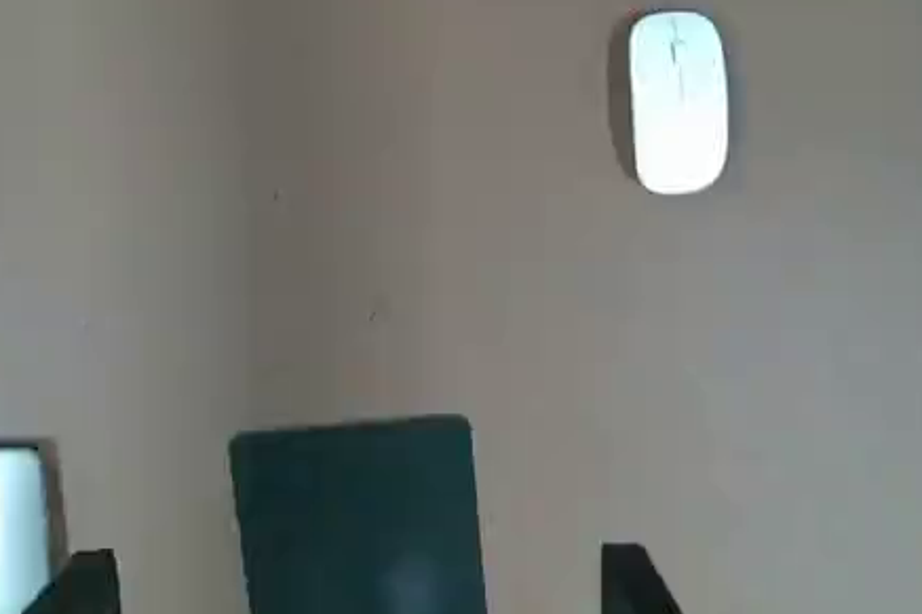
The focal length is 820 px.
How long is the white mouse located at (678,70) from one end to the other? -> 4 inches
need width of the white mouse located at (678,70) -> 2 inches
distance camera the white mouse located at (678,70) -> 20 inches
